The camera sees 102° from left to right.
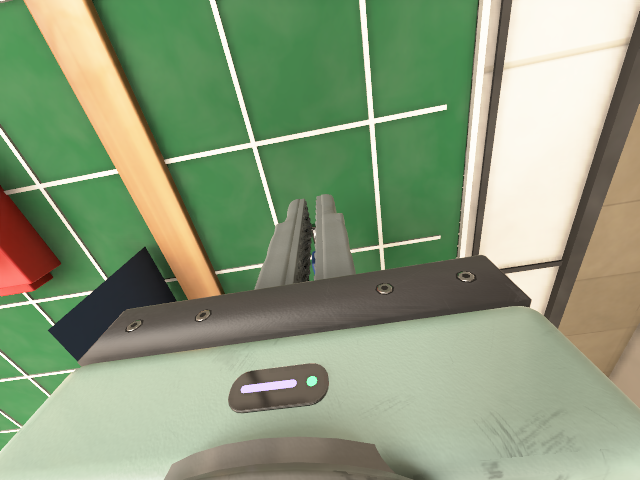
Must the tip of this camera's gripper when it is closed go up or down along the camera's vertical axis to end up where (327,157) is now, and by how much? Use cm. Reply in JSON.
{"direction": "up", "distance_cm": 5.3}

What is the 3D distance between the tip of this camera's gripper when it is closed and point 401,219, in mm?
112

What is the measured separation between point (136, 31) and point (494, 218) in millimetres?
341

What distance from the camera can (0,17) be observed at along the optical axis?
0.181 meters

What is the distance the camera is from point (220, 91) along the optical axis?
8.01 inches

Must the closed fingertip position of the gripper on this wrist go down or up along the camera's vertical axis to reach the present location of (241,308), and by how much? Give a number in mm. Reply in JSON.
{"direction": "down", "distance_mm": 38}

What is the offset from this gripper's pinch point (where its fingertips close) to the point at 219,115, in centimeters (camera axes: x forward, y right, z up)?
(2.7, -7.7, 8.2)

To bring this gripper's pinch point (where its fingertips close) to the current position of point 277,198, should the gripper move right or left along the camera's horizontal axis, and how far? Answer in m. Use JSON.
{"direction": "left", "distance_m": 0.036}

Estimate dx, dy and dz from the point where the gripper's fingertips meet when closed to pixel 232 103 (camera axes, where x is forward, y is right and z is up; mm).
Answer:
(23, -65, 89)

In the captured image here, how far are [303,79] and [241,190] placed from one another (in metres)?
0.106

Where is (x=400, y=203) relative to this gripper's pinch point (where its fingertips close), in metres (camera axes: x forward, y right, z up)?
(0.065, 0.081, 0.016)

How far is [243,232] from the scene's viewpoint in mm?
263

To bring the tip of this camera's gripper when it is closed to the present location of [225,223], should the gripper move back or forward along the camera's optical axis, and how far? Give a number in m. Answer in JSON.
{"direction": "forward", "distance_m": 0.073}

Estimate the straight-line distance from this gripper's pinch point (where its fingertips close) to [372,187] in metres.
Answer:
0.083

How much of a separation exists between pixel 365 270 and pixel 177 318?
0.760 ft

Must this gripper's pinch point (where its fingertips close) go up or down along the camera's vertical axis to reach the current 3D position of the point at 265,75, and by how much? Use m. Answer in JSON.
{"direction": "up", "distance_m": 0.106}

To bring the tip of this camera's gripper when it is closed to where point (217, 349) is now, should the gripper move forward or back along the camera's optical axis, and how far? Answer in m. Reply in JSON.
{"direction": "back", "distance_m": 0.124}

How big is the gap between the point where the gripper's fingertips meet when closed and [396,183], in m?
0.099

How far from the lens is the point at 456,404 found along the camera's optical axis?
0.041 m

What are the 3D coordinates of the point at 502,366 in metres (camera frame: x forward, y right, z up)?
(0.045, 0.031, -0.022)
